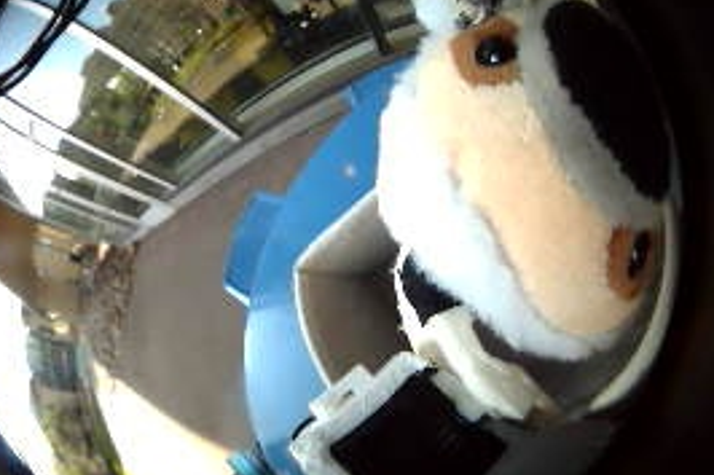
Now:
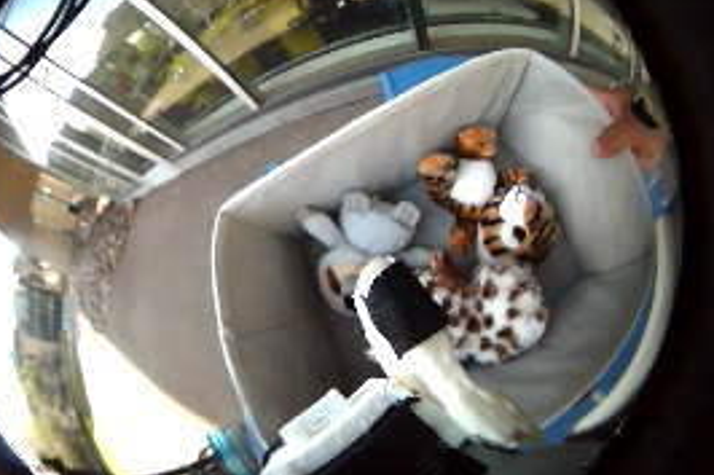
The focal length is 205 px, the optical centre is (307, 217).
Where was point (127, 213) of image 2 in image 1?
[129, 256]
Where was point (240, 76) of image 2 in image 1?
[218, 110]
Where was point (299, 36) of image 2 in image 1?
[269, 62]
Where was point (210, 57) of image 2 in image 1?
[187, 97]
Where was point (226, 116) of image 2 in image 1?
[212, 151]
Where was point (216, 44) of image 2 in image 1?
[191, 82]
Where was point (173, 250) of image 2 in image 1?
[178, 288]
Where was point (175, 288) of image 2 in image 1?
[185, 325]
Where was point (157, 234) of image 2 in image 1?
[160, 275]
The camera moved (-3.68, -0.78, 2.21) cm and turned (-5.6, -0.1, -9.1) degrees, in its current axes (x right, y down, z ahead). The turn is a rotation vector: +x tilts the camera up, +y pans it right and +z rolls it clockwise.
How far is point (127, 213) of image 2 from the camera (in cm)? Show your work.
In image 1: (129, 256)
Lens distortion: too large to triangulate
Depth by eye ≈ 323.2 cm
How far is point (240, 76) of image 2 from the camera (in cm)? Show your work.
In image 1: (218, 110)
Lens distortion: too large to triangulate
Depth by eye ≈ 132.3 cm
